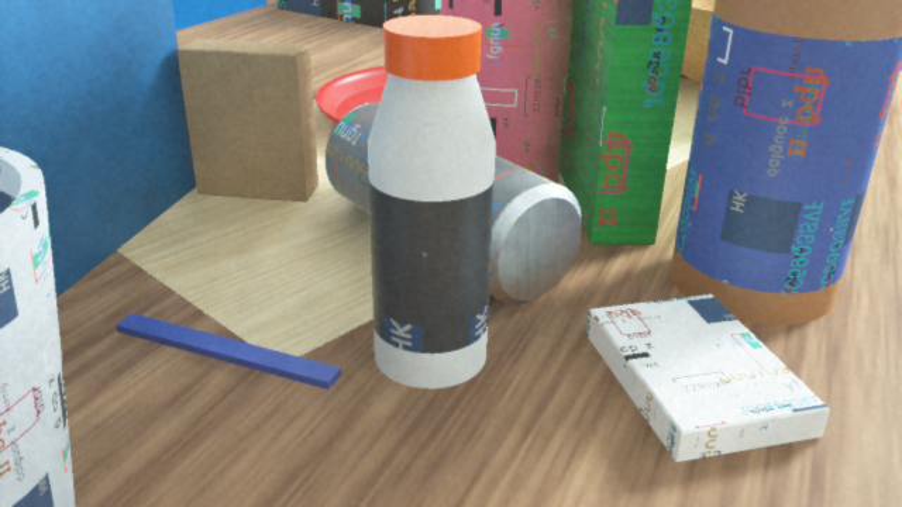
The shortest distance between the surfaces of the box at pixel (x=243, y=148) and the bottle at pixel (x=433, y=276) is 130 millimetres.
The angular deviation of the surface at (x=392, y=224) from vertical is 0 deg.
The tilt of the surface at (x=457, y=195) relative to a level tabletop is 89 deg.
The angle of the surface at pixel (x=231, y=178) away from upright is 0 deg.
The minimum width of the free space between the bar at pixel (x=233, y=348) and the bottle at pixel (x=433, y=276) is 14 millimetres.
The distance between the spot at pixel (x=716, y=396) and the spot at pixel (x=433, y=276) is 101 millimetres.
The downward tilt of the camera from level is 28 deg.
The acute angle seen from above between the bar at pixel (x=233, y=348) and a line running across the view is 22 deg.
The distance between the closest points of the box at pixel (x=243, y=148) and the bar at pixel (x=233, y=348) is 120 millimetres.
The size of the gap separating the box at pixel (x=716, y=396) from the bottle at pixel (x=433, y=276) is 41 millimetres.
